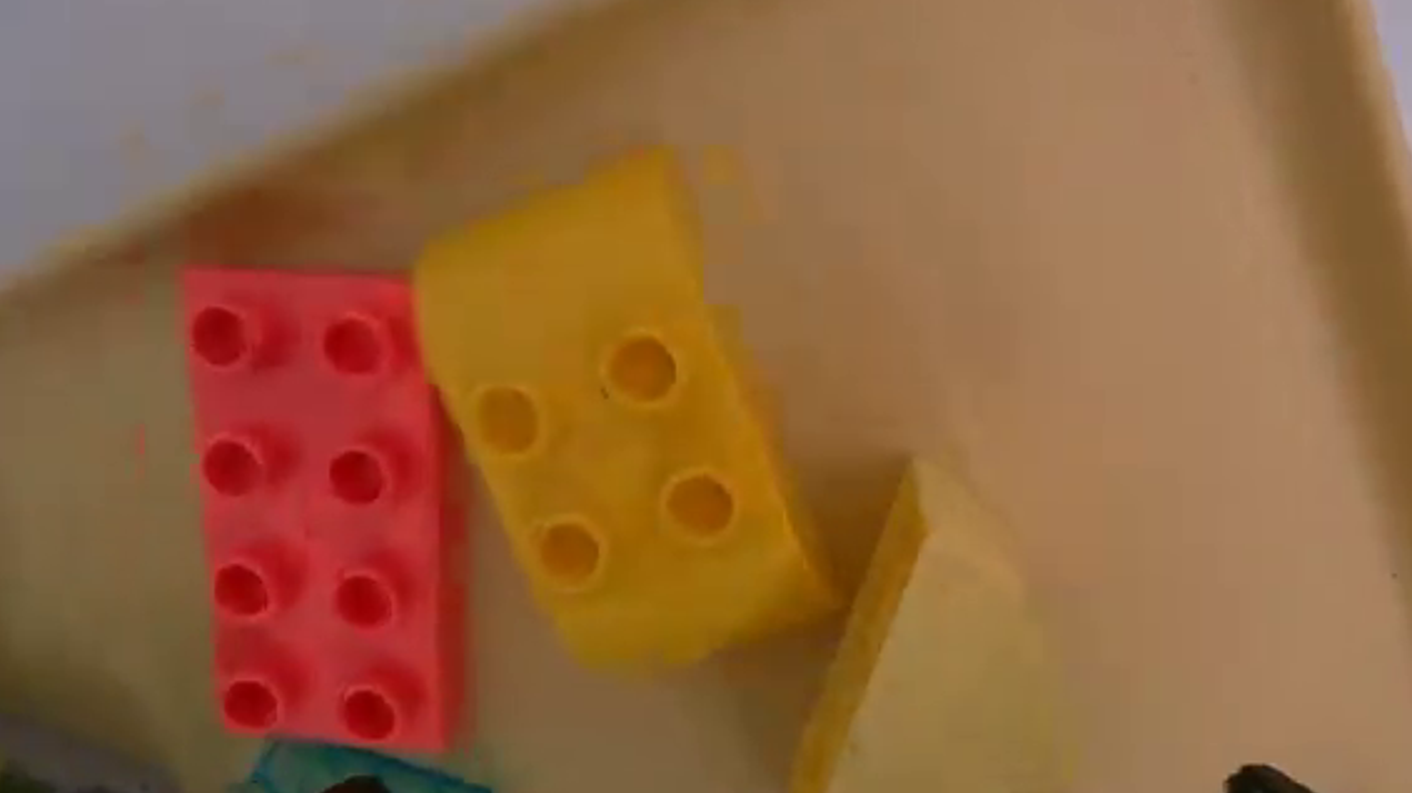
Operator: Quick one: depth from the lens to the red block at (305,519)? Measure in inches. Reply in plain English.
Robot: Relative to the camera, the red block at (305,519) sits at a depth of 4.9 in.
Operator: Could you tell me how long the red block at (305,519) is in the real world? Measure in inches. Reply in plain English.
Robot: Judging from the image, the red block at (305,519) is about 2.5 in long.
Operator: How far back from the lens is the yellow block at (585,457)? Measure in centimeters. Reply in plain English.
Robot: In this image, the depth of the yellow block at (585,457) is roughly 11.3 cm.
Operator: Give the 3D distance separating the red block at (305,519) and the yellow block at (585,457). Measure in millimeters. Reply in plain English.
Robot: The red block at (305,519) and the yellow block at (585,457) sit about 41 mm from each other.
